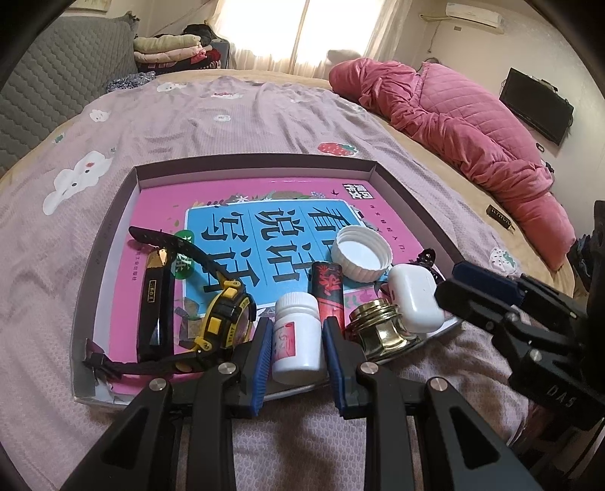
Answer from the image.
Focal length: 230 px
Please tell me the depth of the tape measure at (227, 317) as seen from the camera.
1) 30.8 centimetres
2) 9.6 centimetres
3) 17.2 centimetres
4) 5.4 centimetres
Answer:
2) 9.6 centimetres
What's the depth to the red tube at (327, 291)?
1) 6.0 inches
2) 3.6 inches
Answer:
1) 6.0 inches
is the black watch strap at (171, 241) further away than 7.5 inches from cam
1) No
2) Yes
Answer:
1) No
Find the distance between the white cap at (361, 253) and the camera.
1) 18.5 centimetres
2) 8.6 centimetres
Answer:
1) 18.5 centimetres
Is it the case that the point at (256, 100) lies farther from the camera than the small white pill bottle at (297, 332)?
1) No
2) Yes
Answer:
2) Yes
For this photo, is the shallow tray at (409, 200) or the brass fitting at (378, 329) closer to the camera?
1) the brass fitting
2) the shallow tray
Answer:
1) the brass fitting
